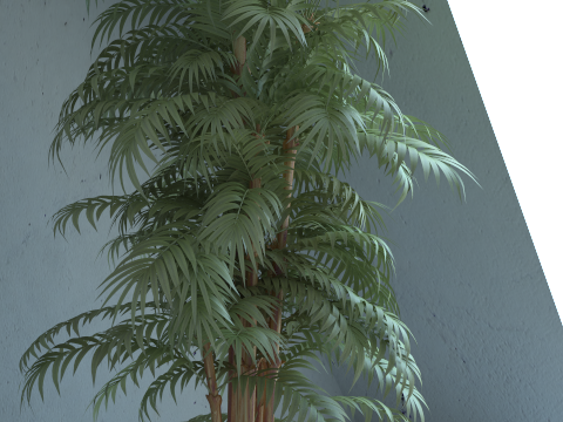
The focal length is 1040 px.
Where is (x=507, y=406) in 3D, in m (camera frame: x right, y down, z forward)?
(0.80, 0.69, 3.66)

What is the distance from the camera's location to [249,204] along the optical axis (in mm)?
2071

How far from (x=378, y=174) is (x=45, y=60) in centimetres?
110

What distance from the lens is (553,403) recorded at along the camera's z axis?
3513 millimetres

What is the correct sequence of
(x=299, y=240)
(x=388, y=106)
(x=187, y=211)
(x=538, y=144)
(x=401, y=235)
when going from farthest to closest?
(x=401, y=235) > (x=538, y=144) > (x=299, y=240) > (x=187, y=211) > (x=388, y=106)

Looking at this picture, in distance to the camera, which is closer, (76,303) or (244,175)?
(244,175)

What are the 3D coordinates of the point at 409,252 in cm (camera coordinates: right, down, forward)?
(43, 14, 348)

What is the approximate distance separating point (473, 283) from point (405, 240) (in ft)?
0.86

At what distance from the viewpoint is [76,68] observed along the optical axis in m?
3.27

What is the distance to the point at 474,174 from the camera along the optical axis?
311 centimetres

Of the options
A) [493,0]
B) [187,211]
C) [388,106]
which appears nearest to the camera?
[388,106]

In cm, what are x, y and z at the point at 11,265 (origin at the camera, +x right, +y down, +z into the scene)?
(-80, 16, 310)

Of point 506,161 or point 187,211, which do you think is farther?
point 506,161

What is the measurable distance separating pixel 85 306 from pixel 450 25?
143 centimetres

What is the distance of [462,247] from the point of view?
10.9 feet

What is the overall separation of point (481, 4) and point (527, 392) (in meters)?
1.39

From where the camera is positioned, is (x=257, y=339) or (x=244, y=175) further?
(x=244, y=175)

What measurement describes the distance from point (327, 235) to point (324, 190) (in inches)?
10.5

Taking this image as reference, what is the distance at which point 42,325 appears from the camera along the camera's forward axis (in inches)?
125

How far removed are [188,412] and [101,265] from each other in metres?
0.64

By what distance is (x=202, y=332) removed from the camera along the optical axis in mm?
2076

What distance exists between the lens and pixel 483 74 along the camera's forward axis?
293cm

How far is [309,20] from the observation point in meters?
2.25
